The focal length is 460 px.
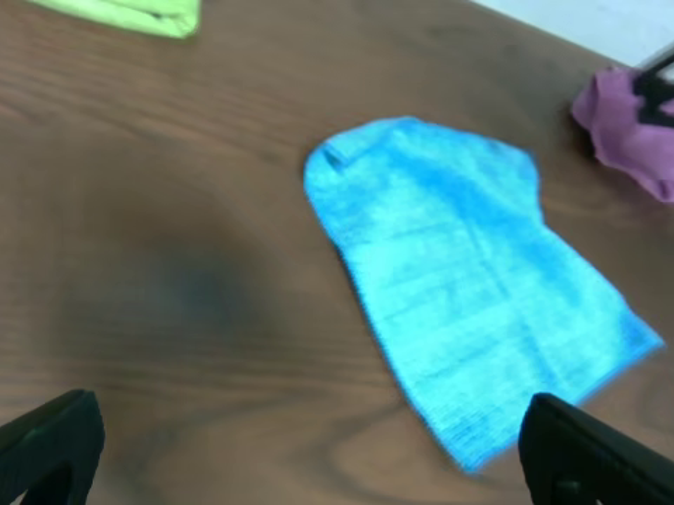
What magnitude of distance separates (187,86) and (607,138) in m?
0.526

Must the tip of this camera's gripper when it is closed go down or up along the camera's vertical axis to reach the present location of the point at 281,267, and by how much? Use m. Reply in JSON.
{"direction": "up", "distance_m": 0.023}

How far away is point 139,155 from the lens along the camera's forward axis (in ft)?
1.005

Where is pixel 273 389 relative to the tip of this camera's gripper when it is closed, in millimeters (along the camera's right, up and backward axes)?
(-33, -51, -185)

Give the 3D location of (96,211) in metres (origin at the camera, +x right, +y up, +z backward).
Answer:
(-0.151, 0.026, -0.275)

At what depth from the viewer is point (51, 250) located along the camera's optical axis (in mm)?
253

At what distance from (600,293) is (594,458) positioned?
0.442 m

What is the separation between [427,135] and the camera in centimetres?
45.5

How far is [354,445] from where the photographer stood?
0.289 meters

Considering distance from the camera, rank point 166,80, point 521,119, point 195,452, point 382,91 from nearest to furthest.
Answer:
point 195,452
point 166,80
point 382,91
point 521,119

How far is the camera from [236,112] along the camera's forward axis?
363 millimetres

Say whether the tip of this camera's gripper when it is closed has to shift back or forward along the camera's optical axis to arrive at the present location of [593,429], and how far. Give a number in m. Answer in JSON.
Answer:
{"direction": "back", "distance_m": 0.018}

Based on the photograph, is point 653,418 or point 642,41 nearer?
point 653,418

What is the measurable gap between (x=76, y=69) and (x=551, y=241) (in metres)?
0.430

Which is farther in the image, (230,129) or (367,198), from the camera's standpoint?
(367,198)

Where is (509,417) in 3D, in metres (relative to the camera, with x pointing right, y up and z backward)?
(0.128, -0.124, -0.350)

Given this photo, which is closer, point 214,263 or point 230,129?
point 214,263

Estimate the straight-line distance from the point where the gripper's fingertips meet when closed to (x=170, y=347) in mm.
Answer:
191

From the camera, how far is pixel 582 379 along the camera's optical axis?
405mm

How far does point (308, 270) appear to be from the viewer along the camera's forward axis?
0.329 meters

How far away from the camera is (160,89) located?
1.112 ft

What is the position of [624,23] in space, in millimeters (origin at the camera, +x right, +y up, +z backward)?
(468, 376, -772)

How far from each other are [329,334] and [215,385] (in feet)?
0.282

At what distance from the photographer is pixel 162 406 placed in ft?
0.806

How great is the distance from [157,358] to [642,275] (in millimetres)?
530

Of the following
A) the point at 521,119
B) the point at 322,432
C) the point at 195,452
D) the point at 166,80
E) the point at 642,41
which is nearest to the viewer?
the point at 195,452

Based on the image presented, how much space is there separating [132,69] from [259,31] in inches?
5.35
